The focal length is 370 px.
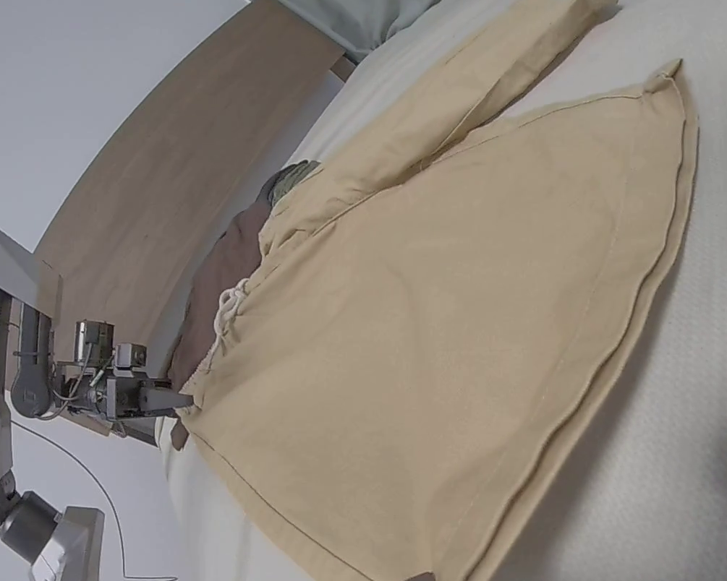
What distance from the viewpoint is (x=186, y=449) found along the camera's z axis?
1.598 feet

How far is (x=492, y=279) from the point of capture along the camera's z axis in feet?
0.464

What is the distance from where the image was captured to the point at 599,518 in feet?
0.222

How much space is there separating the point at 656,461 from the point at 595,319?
0.144 feet

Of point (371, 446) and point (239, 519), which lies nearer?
point (371, 446)

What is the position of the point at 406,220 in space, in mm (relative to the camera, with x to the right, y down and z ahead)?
(25, -43, 231)

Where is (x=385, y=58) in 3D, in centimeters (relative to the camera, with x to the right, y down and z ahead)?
(3.5, -61.1, 94.6)

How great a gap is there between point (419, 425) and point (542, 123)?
163 mm

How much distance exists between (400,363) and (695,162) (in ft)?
0.453

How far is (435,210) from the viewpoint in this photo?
0.691 ft

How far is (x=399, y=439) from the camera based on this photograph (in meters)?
0.136

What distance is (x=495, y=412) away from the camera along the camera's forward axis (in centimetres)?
10.7

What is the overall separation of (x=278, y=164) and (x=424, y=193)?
3.547 feet

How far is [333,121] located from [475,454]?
903mm

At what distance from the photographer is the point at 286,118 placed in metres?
1.253

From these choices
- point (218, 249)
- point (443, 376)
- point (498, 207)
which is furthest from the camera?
point (218, 249)

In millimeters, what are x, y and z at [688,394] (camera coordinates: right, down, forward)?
(79, 21, 67)

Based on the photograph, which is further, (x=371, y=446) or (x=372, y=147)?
(x=372, y=147)

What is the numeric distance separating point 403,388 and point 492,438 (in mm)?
52

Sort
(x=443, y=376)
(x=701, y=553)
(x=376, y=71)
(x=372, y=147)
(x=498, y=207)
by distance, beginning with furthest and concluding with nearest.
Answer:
1. (x=376, y=71)
2. (x=372, y=147)
3. (x=498, y=207)
4. (x=443, y=376)
5. (x=701, y=553)

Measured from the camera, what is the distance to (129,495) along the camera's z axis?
88.4 centimetres

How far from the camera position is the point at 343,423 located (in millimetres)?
170

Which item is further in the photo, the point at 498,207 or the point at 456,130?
the point at 456,130
